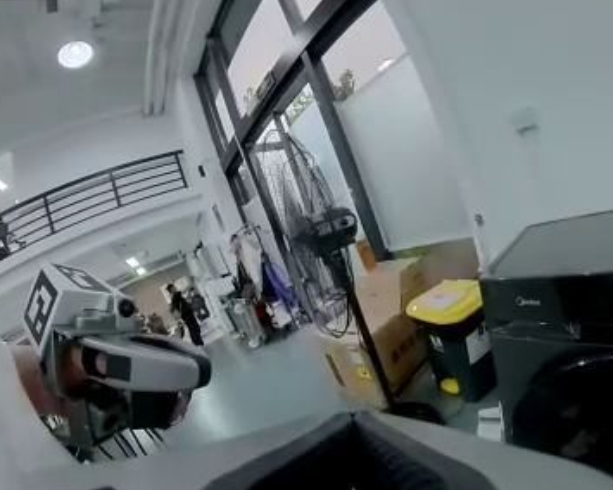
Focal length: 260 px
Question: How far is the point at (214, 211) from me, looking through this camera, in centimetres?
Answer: 442.0

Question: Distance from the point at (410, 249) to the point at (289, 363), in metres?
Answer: 1.575

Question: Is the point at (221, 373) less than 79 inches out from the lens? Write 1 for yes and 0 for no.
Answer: 0

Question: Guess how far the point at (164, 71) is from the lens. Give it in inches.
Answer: 152.6

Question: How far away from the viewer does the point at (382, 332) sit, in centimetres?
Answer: 129.7

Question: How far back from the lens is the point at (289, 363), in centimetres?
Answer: 239.5

